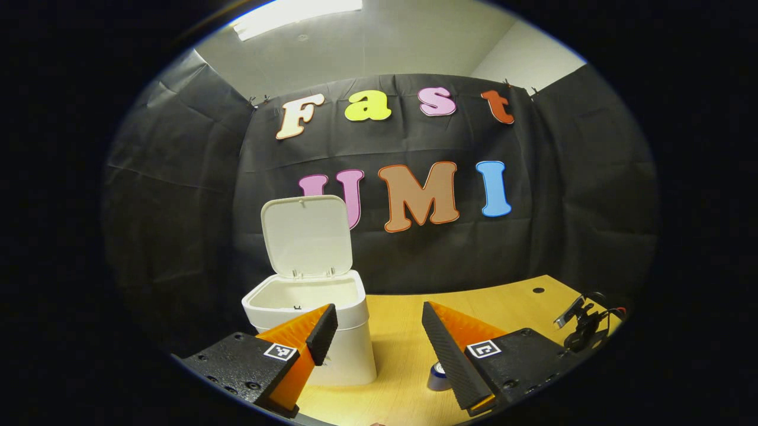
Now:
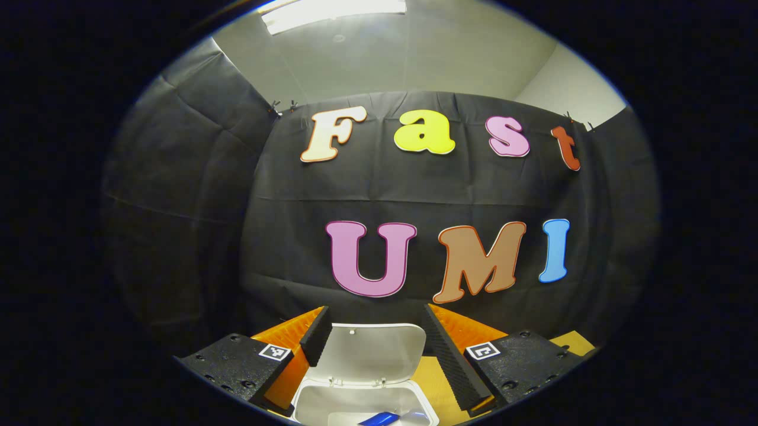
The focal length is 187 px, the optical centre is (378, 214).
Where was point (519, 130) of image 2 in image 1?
[447, 96]
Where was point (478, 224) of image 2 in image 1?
[411, 164]
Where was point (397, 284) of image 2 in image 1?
[355, 218]
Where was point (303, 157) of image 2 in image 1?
[278, 136]
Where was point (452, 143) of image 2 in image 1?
[389, 111]
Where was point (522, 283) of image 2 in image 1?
[467, 216]
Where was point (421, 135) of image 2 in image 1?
[365, 108]
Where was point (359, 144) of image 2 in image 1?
[319, 120]
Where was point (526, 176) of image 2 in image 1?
[453, 128]
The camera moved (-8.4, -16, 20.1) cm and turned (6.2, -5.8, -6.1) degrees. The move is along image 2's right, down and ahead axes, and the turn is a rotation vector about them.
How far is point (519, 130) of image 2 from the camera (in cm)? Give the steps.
Match in image 1: (447, 96)
Lens distortion: too large to triangulate
Depth by eye ≈ 51.8 cm
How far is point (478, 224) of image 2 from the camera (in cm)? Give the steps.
Match in image 1: (411, 164)
Lens distortion: too large to triangulate
Depth by eye ≈ 52.3 cm
